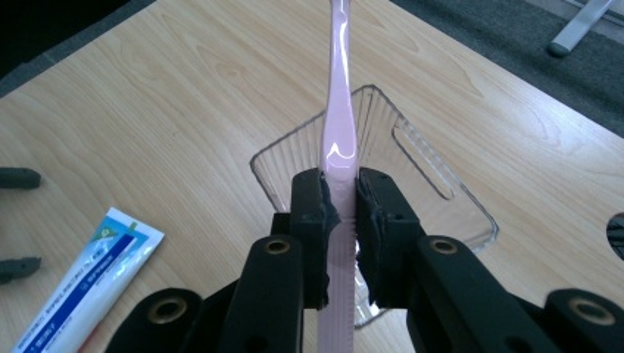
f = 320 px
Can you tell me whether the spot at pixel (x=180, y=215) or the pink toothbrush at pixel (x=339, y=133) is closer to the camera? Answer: The pink toothbrush at pixel (x=339, y=133)
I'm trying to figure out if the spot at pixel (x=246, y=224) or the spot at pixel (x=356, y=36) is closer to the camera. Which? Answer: The spot at pixel (x=246, y=224)
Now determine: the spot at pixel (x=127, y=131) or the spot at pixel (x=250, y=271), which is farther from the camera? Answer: The spot at pixel (x=127, y=131)
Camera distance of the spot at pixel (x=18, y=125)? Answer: Approximately 0.336 m
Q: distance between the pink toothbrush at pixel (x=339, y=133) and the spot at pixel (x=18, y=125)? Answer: Approximately 0.396 m
